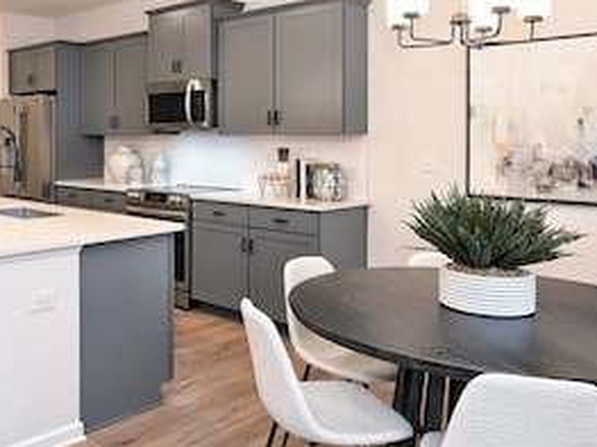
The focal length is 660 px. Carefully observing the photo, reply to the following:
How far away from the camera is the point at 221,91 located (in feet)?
16.7

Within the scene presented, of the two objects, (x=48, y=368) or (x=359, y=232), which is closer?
(x=48, y=368)

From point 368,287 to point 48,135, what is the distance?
447 centimetres

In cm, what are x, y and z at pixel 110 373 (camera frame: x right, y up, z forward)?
(-88, -68, 305)

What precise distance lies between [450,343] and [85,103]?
511 centimetres

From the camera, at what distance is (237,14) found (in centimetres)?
504

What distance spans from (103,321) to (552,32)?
9.27 ft

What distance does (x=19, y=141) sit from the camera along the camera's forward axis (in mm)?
6238

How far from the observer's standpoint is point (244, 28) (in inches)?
192

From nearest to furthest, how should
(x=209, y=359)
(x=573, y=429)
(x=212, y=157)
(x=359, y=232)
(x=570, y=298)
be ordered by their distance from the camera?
(x=573, y=429), (x=570, y=298), (x=209, y=359), (x=359, y=232), (x=212, y=157)

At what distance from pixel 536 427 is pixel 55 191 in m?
5.26

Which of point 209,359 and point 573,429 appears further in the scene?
point 209,359

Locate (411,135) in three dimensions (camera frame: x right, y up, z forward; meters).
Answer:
(0.69, 0.59, 4.48)

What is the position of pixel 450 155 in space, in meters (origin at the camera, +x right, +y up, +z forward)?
(0.89, 0.44, 4.31)

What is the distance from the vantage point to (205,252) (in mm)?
4930

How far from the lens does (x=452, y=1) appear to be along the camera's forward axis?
424cm

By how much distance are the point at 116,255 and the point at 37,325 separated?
1.65 feet

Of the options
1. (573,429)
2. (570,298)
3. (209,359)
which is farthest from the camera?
(209,359)

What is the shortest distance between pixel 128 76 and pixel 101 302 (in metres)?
3.37

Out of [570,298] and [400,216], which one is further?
[400,216]

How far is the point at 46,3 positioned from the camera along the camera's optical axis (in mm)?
5941

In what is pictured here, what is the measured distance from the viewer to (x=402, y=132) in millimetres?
4512

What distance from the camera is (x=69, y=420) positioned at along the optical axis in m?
2.84
